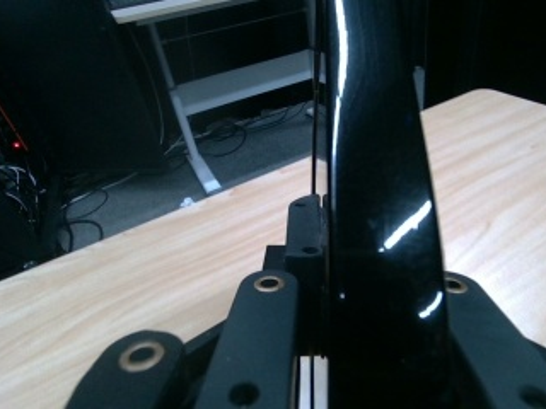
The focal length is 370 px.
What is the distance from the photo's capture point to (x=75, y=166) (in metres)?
1.72

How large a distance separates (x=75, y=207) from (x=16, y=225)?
43.2cm

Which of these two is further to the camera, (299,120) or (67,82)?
(299,120)

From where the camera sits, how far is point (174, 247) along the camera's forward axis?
0.41 metres

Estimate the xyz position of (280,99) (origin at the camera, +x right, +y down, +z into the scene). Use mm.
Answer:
(49, -614, 2173)

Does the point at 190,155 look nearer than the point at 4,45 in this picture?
No

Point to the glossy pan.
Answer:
(371, 171)

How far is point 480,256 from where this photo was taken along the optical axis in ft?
1.05

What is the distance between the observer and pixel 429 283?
0.192 ft

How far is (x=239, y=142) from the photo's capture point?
1962 millimetres

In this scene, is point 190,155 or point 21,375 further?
point 190,155

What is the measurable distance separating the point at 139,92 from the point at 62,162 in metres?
0.58

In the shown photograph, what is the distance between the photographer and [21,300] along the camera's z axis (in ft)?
1.25

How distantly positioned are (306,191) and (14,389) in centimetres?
32.3

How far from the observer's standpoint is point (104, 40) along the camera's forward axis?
1310mm

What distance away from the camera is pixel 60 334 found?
13.31 inches

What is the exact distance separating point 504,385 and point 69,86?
1.70m

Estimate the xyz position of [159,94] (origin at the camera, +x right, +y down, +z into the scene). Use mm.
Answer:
(-492, -481, 1660)
